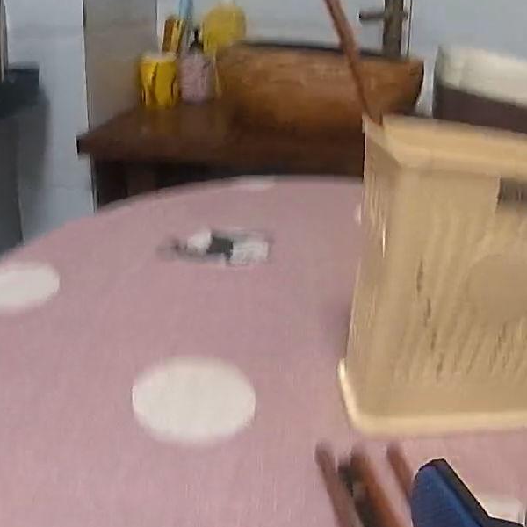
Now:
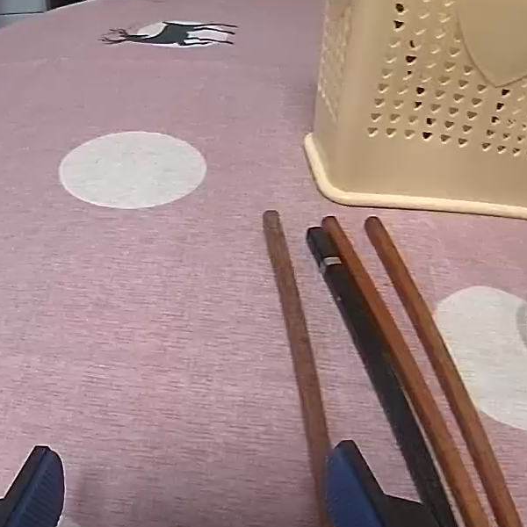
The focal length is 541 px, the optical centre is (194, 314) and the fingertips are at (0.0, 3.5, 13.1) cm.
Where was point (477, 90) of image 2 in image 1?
[482, 331]
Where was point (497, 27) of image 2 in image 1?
[499, 283]
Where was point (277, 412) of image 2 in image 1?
out of view
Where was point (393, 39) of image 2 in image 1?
[414, 300]
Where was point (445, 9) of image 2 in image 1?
[457, 273]
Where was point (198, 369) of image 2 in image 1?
out of view
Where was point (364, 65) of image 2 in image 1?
[390, 323]
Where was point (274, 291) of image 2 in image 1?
[313, 518]
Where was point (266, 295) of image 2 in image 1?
[307, 521]
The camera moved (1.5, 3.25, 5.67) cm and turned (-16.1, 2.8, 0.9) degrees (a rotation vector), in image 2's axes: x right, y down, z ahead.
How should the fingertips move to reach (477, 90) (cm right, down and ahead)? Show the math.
In image 1: (482, 331)
Lens distortion: too large to triangulate
Depth by eye: about 19.2 cm
Right of the camera: about 12.0 cm
Down from the camera: about -9.5 cm
From the fingertips = (right, down, depth) - fingertips = (12.0, -9.5, 19.2) - (0.0, 3.5, 13.1) = (12.0, -13.0, 6.1) cm
Would the fingertips close on that exact spot? no
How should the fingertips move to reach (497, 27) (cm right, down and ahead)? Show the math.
In image 1: (499, 283)
Lens distortion: too large to triangulate
Depth by eye: about 16.7 cm
Right of the camera: about 12.0 cm
Down from the camera: about -11.4 cm
From the fingertips = (right, down, depth) - fingertips = (12.0, -11.4, 16.7) - (0.0, 3.5, 13.1) = (12.0, -14.9, 3.6) cm
Would the fingertips close on that exact spot? no
